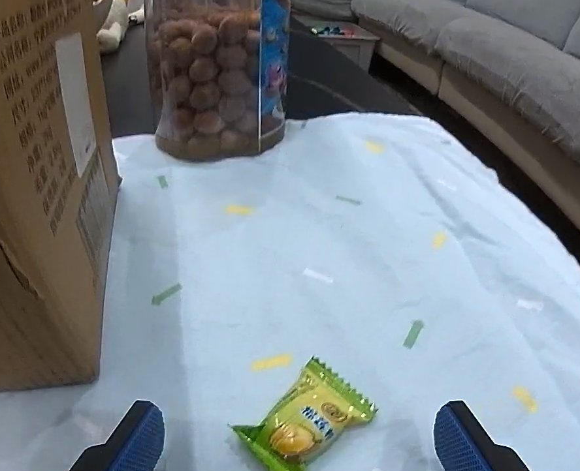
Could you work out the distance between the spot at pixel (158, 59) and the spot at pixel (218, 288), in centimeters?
It comes to 15.9 centimeters.

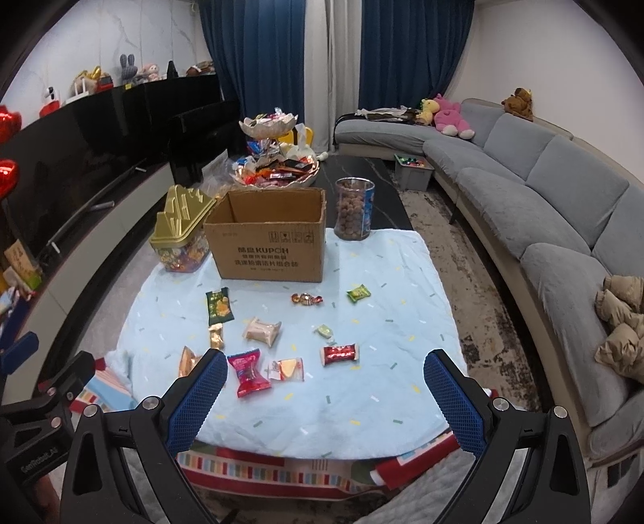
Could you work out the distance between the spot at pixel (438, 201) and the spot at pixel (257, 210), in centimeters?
It comes to 155.1 centimeters.

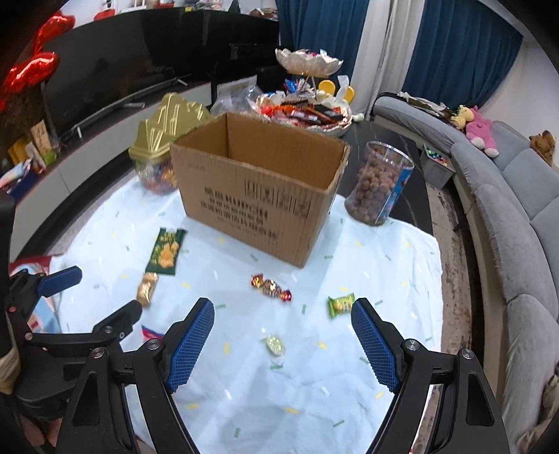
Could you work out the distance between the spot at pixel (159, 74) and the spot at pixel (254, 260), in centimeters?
It comes to 180.4 centimeters.

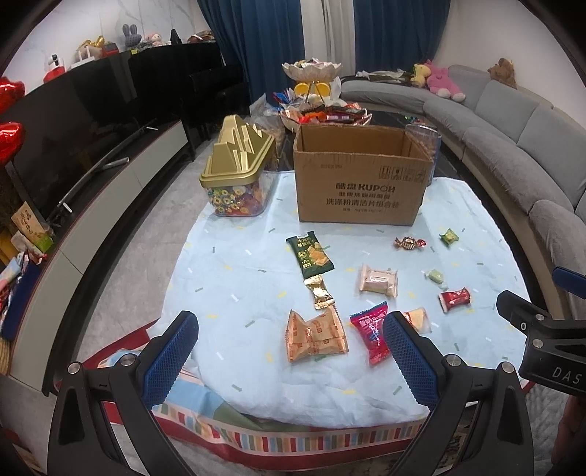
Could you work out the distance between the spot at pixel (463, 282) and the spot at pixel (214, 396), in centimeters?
It comes to 42.7 centimeters.

